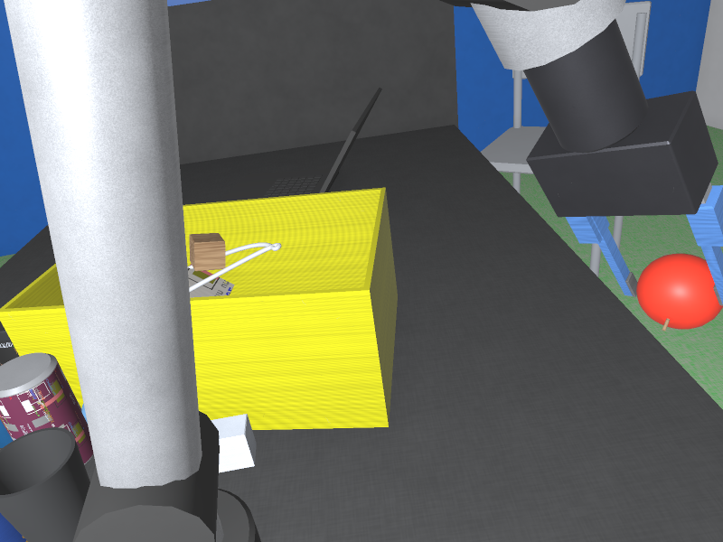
[INFO] the point at column 234, row 400–the can @ column 41, row 400 distance: 183mm
[INFO] the point at column 166, row 171 to the block @ column 207, row 251 dist: 418mm
[INFO] the block @ column 207, row 251 z distance from camera: 690mm
